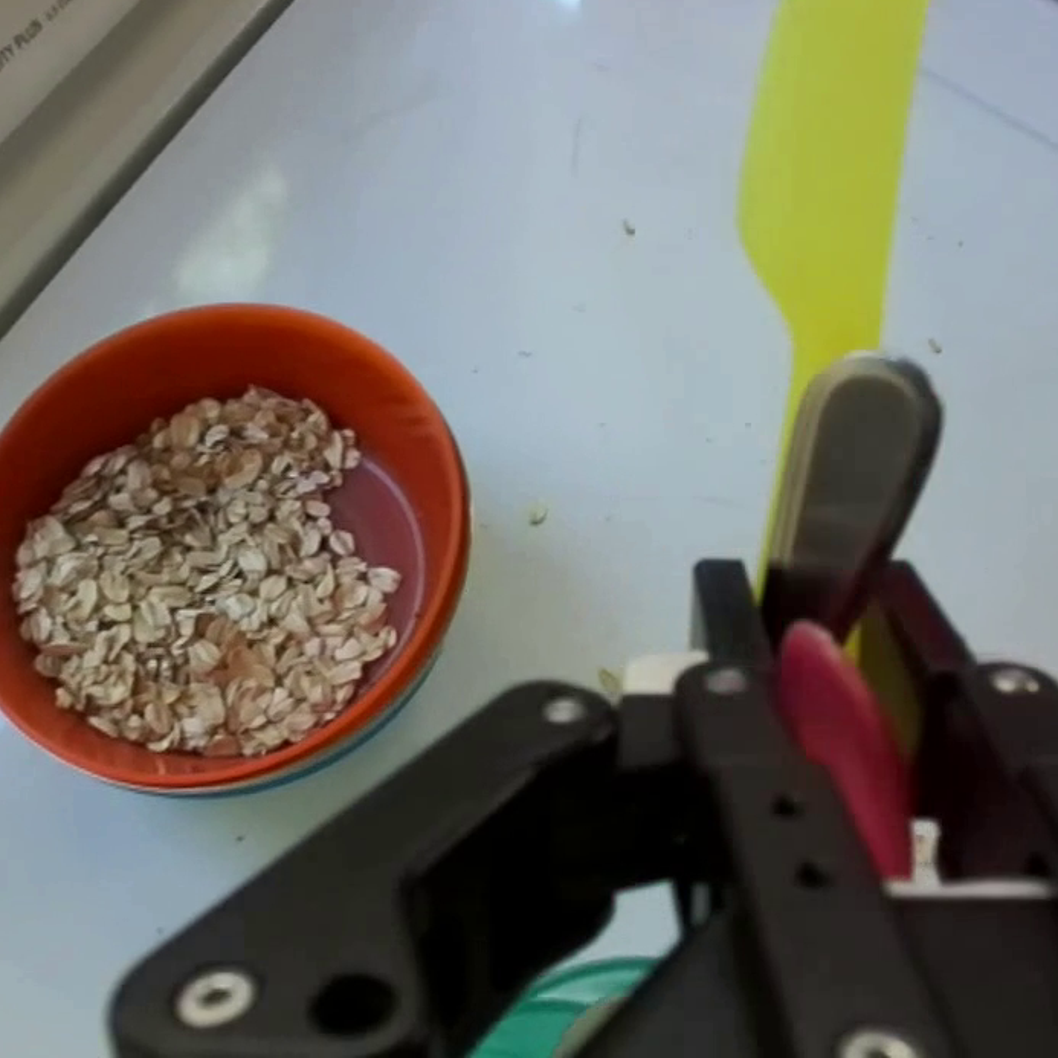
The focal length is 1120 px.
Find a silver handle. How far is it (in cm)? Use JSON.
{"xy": [866, 432], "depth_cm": 14.9}
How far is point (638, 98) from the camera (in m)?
0.452
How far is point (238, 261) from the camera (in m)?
0.383
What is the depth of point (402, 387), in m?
0.284
